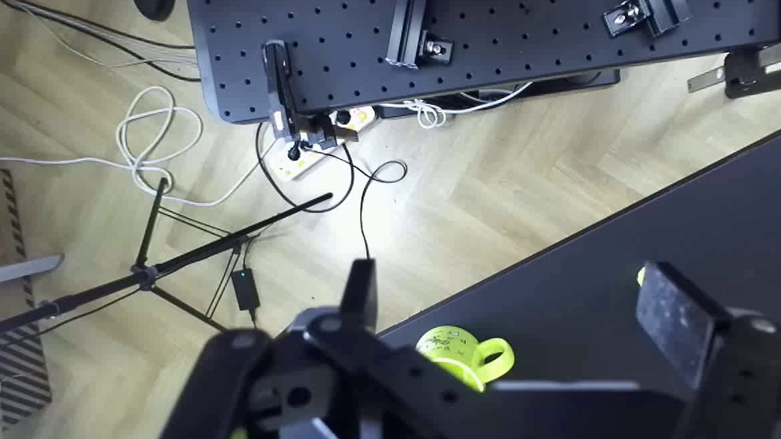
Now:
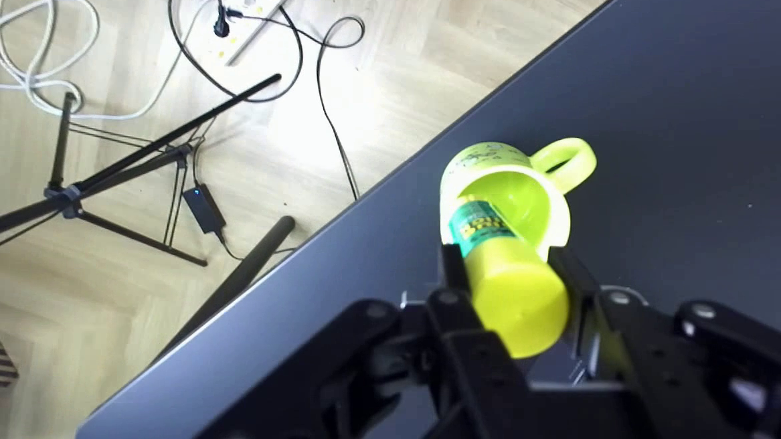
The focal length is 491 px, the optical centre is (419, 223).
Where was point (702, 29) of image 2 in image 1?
[603, 283]
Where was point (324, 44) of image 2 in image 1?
[372, 178]
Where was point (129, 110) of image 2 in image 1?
[206, 200]
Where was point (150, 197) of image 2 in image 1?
[205, 271]
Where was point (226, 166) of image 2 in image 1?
[272, 258]
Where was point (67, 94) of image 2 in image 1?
[163, 179]
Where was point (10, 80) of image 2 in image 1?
[122, 161]
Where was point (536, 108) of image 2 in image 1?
[487, 311]
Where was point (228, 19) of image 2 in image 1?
[301, 147]
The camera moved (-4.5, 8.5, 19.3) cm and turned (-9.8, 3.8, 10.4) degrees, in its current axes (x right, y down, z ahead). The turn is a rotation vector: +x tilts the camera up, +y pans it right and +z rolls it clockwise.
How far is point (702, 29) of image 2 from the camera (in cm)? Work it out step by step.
Match in image 1: (603, 283)
Lens distortion: small
Without the rotation = (603, 283) rotated by (9.8, -3.8, -10.4) degrees = (567, 168)
Disparity in y = 168 - 29 = 139 px
Pixels from centre = 168 - 223 = -55 px
Depth = (focal length × move down - pixels from centre × move ahead) / disparity = (491 × 8.5 - (-55) × 19.3) / 139 = (4173.5 - (-1061.5)) / 139 = 5235 / 139 = 37.7 cm
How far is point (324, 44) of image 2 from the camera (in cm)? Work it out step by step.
Match in image 1: (372, 178)
Lens distortion: small
Without the rotation = (372, 178) rotated by (9.8, -3.8, -10.4) degrees = (322, 103)
Disparity in y = 103 - 44 = 59 px
Pixels from centre = 103 - 223 = -120 px
Depth = (focal length × move down - pixels from centre × move ahead) / disparity = (491 × 8.5 - (-120) × 19.3) / 59 = (4173.5 - (-2316)) / 59 = 6489.5 / 59 = 110.0 cm
